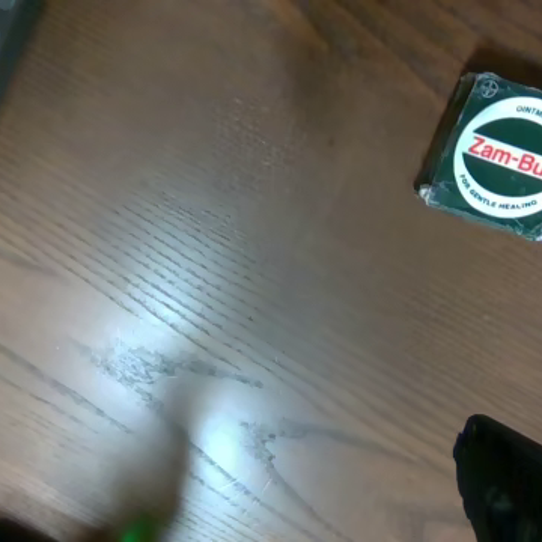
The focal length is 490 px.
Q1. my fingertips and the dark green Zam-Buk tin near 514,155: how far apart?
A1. ~0.213m

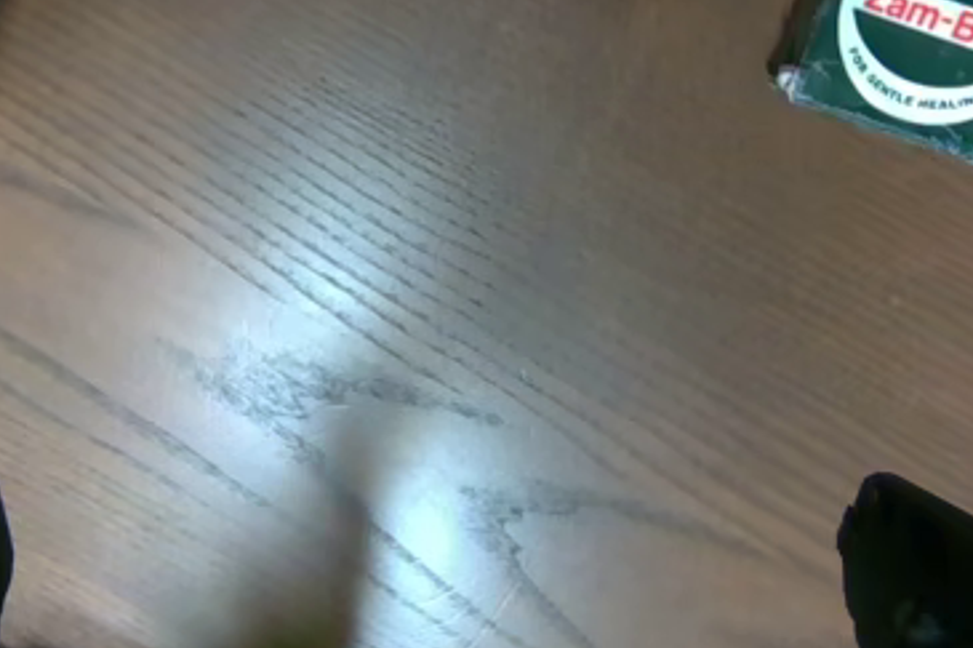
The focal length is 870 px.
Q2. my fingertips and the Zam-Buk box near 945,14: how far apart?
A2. ~0.213m

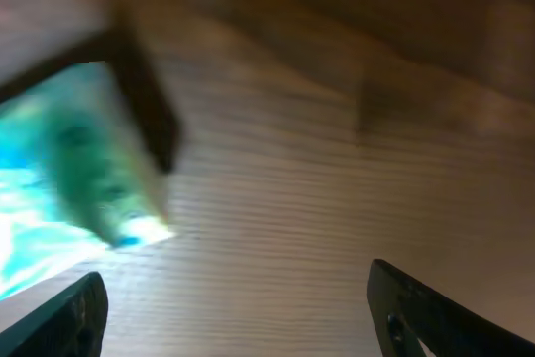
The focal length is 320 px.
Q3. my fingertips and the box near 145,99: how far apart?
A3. ~0.068m

